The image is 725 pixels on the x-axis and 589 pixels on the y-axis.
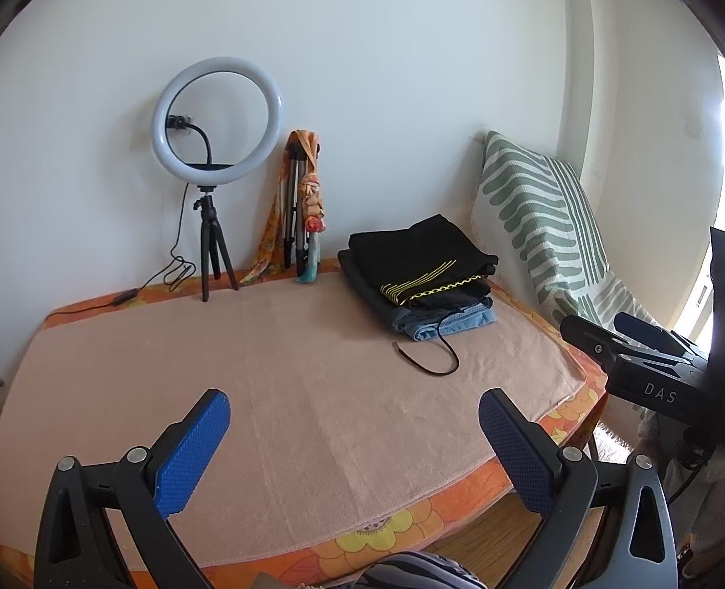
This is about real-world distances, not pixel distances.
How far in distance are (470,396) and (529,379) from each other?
0.135 m

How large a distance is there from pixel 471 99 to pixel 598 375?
0.795 metres

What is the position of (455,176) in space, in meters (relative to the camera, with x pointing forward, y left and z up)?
(0.806, -0.277, 0.353)

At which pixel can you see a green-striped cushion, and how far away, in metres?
(539,216), 0.690 metres

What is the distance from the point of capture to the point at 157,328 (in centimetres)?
44.8

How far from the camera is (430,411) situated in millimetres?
378

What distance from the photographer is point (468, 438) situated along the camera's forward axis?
340 millimetres

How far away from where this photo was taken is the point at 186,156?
1.545ft

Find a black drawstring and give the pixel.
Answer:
[436,374]

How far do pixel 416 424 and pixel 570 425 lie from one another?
0.272 meters

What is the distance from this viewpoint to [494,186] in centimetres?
75.6

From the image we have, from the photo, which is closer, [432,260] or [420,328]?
[420,328]

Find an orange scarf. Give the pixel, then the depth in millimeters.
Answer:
(313, 203), 566 millimeters

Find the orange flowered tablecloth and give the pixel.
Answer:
[385,534]

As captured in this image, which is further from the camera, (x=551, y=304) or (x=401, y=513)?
(x=551, y=304)

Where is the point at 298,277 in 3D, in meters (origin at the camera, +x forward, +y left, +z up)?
(0.648, 0.142, 0.038)

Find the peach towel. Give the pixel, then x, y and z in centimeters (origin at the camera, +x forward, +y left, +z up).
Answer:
(264, 394), at (37.1, 13.3, -13.5)

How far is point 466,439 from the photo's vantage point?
339 mm

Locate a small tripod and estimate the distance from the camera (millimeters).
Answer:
[206,227], 501 millimeters

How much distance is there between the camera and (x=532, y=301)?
2.318 feet

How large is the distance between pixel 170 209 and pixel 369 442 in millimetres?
585

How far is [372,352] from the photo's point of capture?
0.475 m

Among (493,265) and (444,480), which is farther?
(493,265)
